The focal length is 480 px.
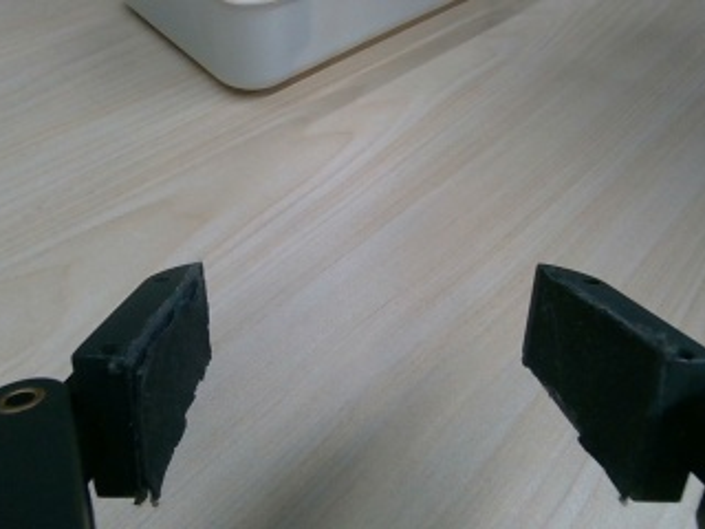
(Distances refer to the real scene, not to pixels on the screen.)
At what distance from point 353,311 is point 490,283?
0.181 feet

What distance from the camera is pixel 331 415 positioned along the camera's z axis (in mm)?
152

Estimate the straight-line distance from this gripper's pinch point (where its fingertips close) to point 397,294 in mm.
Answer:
67

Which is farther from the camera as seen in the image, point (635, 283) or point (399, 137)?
point (399, 137)

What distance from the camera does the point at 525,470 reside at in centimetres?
15.0

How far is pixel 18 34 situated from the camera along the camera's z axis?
0.243 metres

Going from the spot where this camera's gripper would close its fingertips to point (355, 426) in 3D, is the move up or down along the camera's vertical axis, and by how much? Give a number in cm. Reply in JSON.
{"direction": "down", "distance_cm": 4.4}

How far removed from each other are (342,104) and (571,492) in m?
0.187

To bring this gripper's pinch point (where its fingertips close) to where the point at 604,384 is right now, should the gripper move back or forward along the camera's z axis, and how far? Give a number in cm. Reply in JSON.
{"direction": "back", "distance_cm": 3.4}

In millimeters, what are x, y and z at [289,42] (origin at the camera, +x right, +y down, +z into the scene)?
(-29, -101, 216)

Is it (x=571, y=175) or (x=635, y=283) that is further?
(x=571, y=175)

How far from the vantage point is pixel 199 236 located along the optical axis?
7.24 inches

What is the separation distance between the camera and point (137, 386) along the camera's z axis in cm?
6.5

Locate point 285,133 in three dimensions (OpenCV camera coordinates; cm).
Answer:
(-3.2, -6.1, 22.2)

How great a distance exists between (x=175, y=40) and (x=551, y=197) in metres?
0.198

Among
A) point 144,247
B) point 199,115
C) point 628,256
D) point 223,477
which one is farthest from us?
point 199,115

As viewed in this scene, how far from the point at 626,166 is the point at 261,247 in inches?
6.99

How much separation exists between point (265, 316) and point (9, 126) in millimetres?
152

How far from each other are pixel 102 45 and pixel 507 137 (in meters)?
0.215

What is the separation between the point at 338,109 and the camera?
0.771 ft

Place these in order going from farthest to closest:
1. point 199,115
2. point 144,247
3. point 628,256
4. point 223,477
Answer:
point 199,115, point 628,256, point 144,247, point 223,477

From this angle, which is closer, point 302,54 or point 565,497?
point 565,497

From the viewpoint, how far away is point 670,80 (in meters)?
0.279

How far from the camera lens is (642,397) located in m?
0.072

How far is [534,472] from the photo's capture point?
5.89 inches

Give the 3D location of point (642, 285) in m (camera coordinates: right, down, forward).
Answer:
(0.114, 0.008, 0.195)

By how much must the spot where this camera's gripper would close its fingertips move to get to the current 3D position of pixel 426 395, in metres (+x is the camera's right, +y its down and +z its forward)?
(0.021, 0.036, 0.045)
